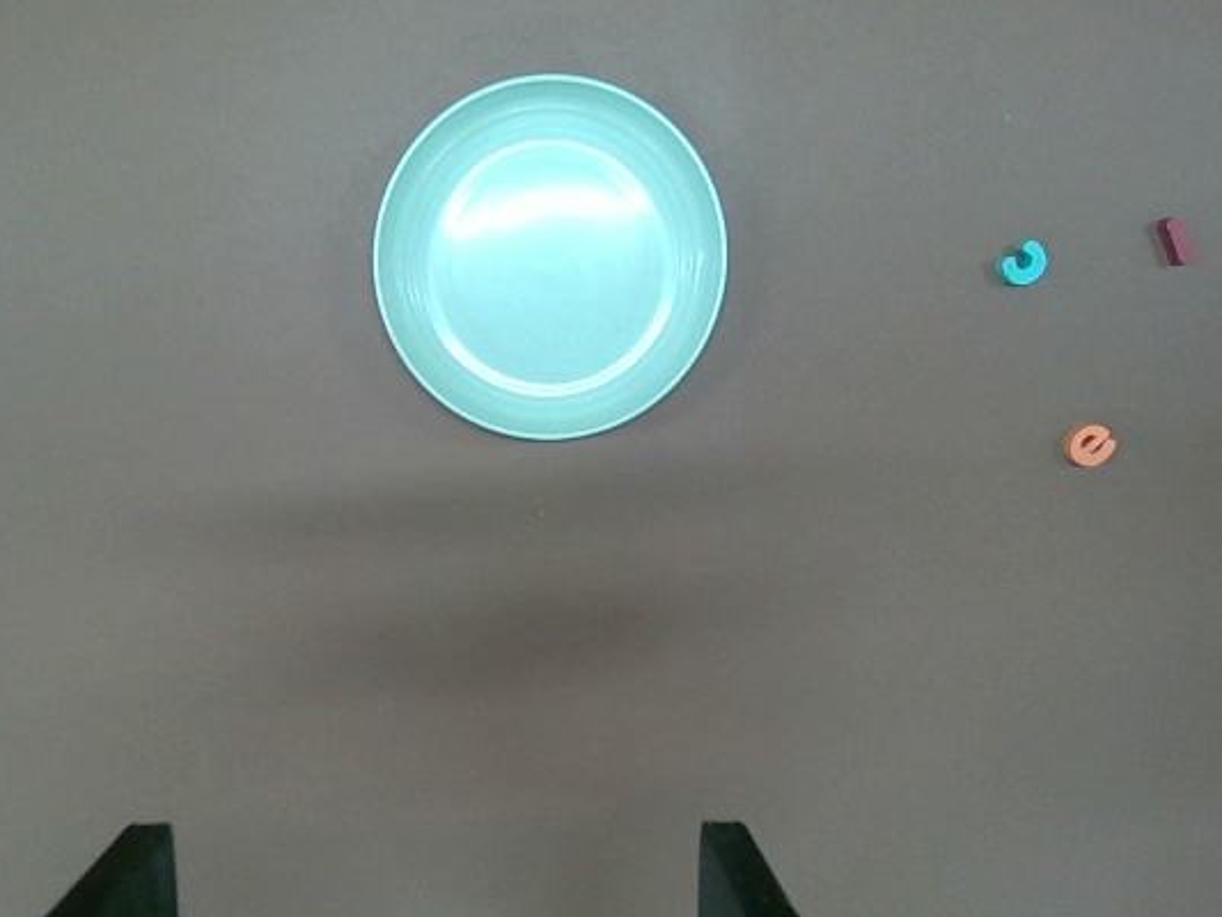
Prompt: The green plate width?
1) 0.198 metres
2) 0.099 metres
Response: 1

